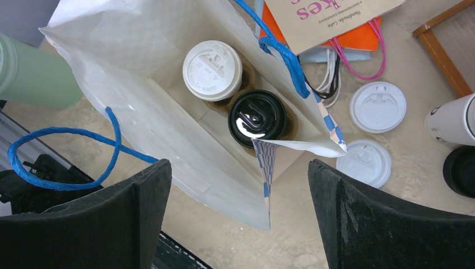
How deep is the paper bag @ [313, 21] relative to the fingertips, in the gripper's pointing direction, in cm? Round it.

35 cm

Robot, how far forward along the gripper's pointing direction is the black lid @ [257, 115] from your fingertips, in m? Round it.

0.16 m

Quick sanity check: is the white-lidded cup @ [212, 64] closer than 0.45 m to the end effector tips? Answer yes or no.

yes

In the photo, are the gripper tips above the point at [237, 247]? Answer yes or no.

yes

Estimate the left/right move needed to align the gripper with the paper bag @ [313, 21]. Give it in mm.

right 129 mm

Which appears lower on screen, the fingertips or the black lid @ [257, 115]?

the fingertips

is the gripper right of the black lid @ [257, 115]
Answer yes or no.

no

